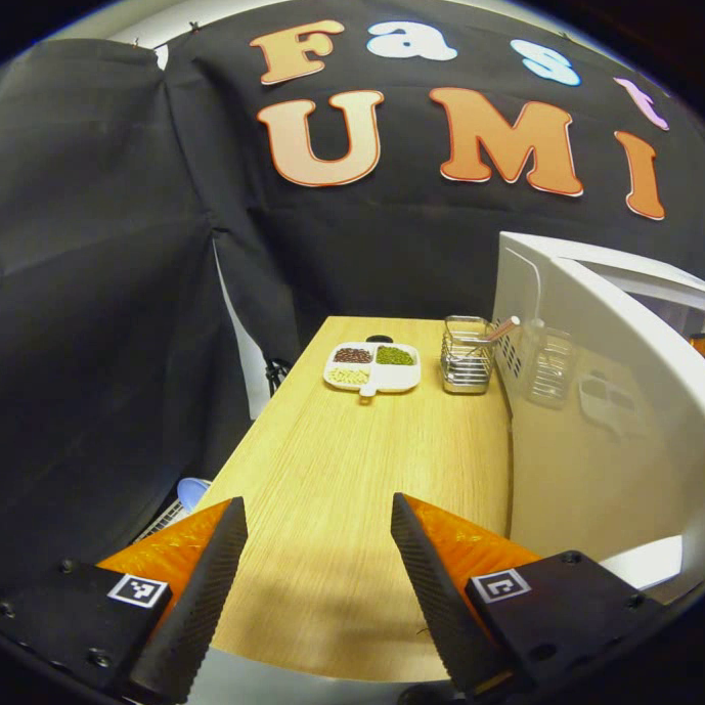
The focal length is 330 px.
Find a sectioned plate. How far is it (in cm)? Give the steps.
Pixel: (394, 377)
Edges: (326, 365), (420, 368)
Size in the image = √((420 - 326)² + (368 - 365)²) = 94 px
Real size ≈ 17.2 cm
Depth = focal length · real size / size in the image = 330 · 17.2 / 94 = 60.4 cm
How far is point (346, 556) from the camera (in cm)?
27.0
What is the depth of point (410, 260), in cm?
81.2
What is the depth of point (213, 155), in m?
0.777
